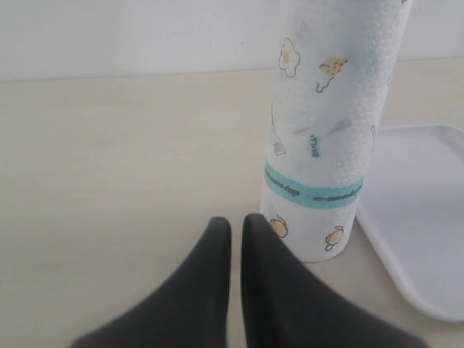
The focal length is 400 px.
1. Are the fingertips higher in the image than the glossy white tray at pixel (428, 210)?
No.
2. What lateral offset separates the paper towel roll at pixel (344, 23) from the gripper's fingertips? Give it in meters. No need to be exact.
Right: 0.06 meters.
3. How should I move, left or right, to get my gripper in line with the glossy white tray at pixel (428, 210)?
Right.
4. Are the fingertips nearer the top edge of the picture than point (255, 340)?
Yes.
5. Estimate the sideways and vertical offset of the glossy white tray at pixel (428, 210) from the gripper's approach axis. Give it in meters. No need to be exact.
Right: 0.18 meters, down: 0.12 meters.
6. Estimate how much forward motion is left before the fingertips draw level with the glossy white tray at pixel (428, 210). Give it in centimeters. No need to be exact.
25 centimeters.
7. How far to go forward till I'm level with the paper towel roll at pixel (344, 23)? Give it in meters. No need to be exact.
0.14 meters.
